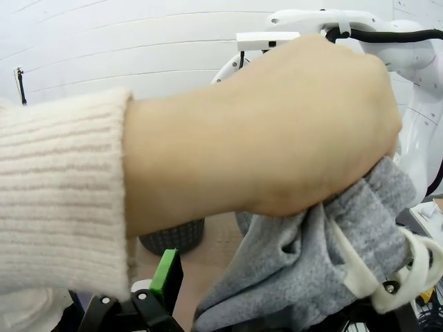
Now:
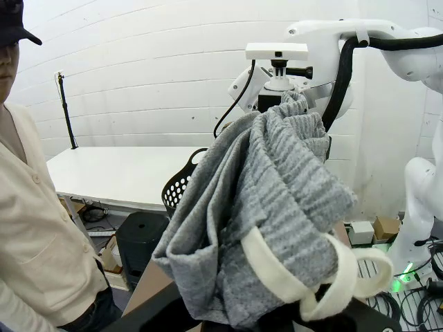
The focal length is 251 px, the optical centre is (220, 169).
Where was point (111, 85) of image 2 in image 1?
[69, 79]
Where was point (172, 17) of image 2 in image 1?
[131, 8]
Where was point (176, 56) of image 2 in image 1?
[135, 47]
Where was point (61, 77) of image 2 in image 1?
[20, 72]
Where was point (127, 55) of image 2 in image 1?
[86, 48]
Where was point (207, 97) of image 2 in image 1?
[166, 89]
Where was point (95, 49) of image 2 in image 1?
[54, 42]
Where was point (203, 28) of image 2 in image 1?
[162, 19]
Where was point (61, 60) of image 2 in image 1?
[21, 55]
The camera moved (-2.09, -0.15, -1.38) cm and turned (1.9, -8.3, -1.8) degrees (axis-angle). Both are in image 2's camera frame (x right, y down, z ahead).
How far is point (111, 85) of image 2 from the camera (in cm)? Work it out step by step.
In image 1: (69, 79)
Lens distortion: too large to triangulate
Depth by eye ~ 168.8 cm
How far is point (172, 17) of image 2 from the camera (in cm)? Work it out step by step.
In image 1: (131, 8)
Lens distortion: too large to triangulate
Depth by eye ~ 140.9 cm
